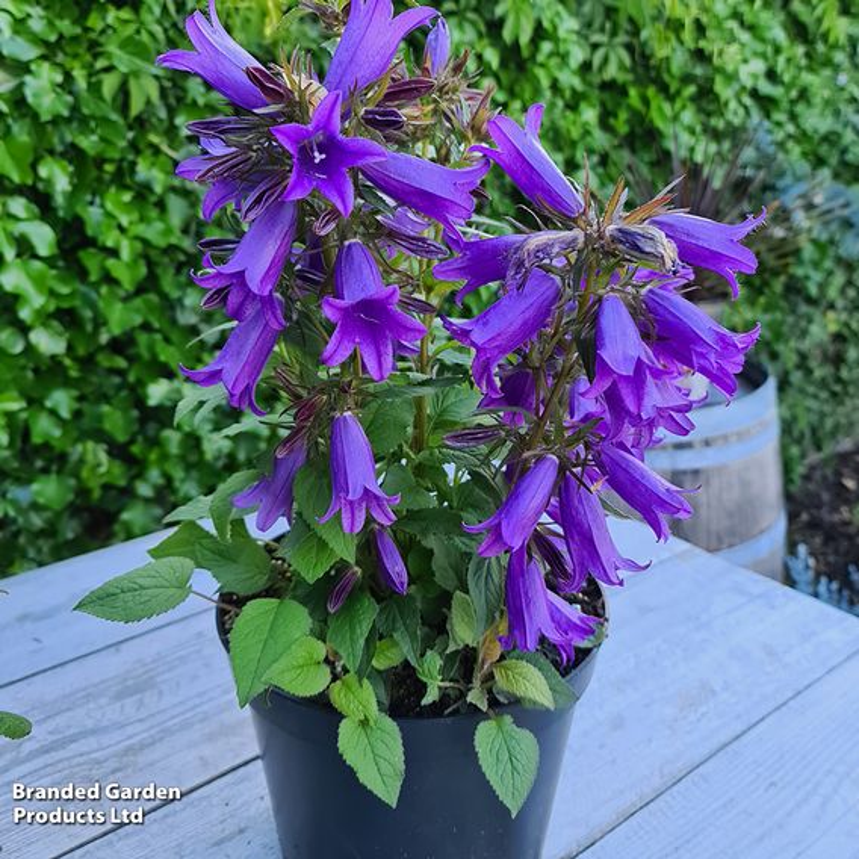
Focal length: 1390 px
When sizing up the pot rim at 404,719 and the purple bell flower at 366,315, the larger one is the pot rim.
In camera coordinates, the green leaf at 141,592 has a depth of 63 cm.
